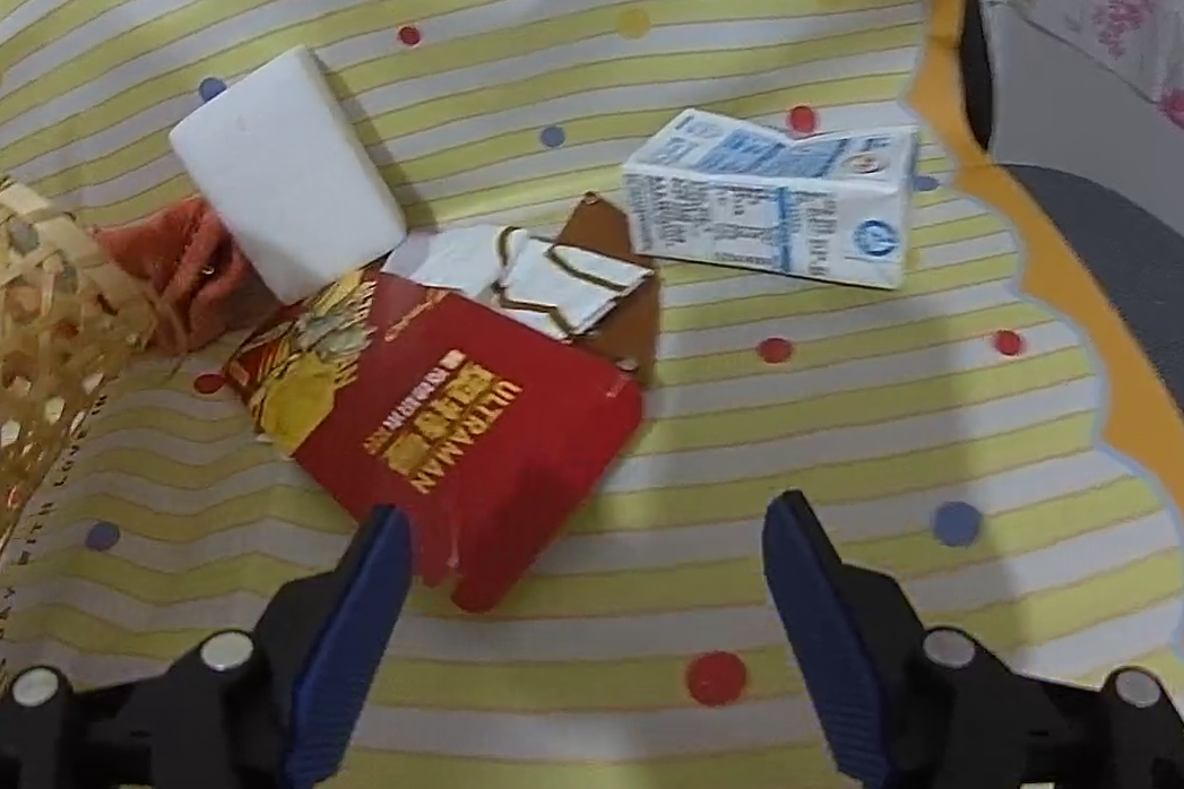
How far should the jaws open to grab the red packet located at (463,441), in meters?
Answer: Around 0.080 meters, I'd say.
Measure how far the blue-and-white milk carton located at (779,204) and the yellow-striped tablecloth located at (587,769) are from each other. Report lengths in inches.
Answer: It comes to 7.3 inches.
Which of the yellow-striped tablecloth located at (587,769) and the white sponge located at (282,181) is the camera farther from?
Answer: The white sponge.
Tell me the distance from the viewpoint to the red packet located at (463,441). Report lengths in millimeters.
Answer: I'd estimate 197 millimeters.
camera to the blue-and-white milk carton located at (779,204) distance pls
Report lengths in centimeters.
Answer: Roughly 23.2 centimeters.
